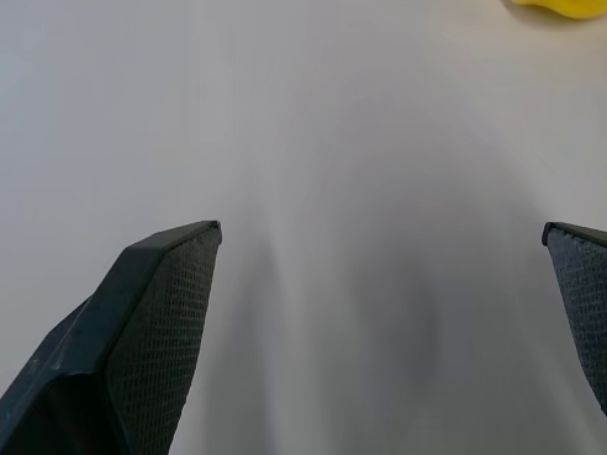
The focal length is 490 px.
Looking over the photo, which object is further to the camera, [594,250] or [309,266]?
[309,266]

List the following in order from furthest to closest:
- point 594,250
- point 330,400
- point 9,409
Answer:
point 330,400
point 594,250
point 9,409

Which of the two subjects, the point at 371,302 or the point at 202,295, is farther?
the point at 371,302

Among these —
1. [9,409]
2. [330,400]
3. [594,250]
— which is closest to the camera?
[9,409]

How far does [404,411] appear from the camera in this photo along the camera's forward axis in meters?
0.108

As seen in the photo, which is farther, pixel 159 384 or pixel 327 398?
pixel 327 398

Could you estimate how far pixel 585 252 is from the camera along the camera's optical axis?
0.084 metres

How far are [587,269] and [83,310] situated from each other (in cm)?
8.1

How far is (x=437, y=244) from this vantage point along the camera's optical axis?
0.414ft

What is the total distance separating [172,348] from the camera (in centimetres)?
7.8

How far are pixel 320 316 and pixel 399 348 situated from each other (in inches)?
0.83

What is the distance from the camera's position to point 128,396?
6.5 cm

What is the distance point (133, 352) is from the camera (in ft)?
0.217

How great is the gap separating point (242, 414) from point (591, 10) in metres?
0.174

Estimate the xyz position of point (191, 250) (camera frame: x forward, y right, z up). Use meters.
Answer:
(0.089, -0.020, -0.004)

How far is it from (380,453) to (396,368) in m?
0.019

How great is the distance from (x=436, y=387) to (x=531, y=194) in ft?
0.191

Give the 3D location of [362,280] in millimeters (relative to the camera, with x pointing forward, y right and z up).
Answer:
(127, 15, -14)

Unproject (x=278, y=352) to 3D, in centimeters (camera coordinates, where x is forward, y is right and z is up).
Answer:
(12.1, -0.6, -3.0)

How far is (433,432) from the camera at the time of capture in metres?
0.104

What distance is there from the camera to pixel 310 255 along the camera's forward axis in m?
0.133

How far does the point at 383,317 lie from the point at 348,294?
11mm

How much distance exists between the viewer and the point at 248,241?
139 millimetres
